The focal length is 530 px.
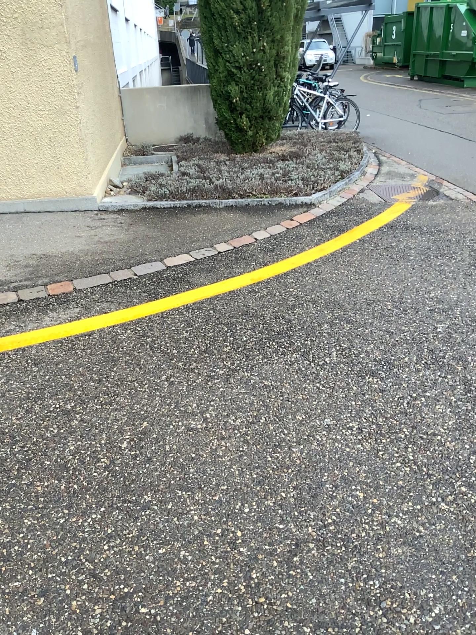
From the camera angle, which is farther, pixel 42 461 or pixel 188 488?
pixel 42 461

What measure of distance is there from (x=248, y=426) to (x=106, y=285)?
5.67ft

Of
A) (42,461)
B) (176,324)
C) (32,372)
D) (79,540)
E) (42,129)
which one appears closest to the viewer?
(79,540)

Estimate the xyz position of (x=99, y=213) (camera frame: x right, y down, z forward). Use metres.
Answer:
(-1.27, -0.90, 4.86)

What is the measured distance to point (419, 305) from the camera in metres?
3.26

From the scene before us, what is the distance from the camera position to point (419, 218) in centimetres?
475

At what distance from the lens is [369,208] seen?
4965 millimetres

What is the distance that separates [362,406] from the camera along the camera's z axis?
2.34 meters

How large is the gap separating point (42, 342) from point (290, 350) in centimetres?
134

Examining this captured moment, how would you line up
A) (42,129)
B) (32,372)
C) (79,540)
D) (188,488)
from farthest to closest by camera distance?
(42,129) → (32,372) → (188,488) → (79,540)

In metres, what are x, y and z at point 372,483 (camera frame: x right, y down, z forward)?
(0.50, 0.64, 1.93)

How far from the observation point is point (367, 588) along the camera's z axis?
62.0 inches

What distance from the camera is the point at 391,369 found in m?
2.60

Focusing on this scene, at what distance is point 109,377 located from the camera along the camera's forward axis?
255 cm

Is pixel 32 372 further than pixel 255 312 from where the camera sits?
No

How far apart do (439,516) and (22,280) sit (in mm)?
2928

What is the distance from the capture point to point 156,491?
6.25ft

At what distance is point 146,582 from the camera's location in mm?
1585

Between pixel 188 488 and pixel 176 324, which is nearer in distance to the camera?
pixel 188 488

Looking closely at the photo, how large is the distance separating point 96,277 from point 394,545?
2.62 meters

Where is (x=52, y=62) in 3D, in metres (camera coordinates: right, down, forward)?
(-1.55, -2.08, 4.41)

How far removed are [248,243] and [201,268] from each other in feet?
1.90

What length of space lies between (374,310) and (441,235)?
1.57 m
